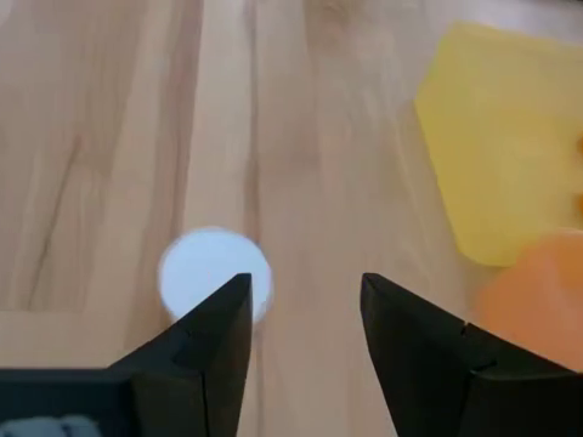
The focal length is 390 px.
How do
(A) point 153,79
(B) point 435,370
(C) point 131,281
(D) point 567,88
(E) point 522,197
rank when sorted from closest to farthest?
1. (B) point 435,370
2. (C) point 131,281
3. (A) point 153,79
4. (E) point 522,197
5. (D) point 567,88

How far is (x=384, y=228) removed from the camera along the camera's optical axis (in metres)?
0.28

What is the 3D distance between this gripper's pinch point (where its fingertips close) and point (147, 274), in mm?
135

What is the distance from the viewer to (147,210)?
0.23 metres

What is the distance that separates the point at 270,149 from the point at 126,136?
0.321 feet

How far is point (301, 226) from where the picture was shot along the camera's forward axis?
0.26 m

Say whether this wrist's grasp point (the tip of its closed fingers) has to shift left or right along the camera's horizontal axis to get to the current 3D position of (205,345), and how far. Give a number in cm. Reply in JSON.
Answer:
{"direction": "left", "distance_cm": 1.8}

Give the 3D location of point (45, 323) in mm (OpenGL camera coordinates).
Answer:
(-123, -52, -187)

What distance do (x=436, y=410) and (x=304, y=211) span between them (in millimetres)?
200

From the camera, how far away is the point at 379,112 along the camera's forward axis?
33.5 centimetres

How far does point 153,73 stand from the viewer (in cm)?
28.6

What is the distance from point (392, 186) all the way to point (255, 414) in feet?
0.61

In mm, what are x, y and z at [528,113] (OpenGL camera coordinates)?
(229, 102, -393)

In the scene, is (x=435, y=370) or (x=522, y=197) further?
(x=522, y=197)

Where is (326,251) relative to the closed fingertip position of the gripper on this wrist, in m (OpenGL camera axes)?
(0.018, -0.002, -0.145)

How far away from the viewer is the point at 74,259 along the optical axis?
206 mm

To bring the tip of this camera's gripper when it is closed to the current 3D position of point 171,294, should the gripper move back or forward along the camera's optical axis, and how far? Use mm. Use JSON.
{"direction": "forward", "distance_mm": 39}

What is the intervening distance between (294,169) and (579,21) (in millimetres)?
505

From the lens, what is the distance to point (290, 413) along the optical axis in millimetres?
201

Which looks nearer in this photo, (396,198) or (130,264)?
(130,264)

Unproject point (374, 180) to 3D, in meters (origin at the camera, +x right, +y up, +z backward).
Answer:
(0.061, 0.028, -0.297)

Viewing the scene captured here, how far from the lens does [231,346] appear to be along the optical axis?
0.243 feet

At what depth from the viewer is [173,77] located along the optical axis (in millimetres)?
290

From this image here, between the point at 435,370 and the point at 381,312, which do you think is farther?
the point at 381,312

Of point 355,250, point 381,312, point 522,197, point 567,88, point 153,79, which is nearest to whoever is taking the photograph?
point 381,312

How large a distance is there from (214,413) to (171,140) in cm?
22.6

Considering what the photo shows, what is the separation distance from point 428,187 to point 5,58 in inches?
12.46
